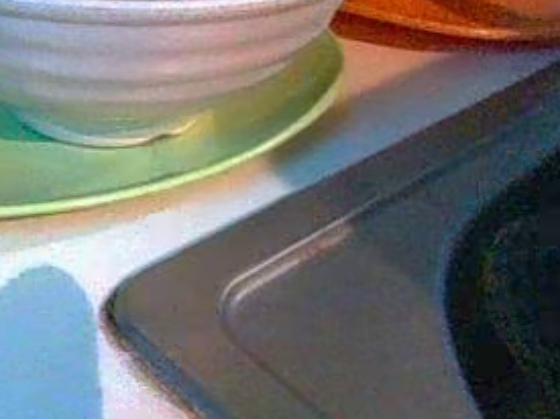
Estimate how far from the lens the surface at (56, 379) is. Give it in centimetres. 18.4
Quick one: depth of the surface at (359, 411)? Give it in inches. 7.4
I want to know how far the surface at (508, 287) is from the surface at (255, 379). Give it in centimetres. 10.0
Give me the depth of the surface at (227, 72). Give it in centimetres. 21.5
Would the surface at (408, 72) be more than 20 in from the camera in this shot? no
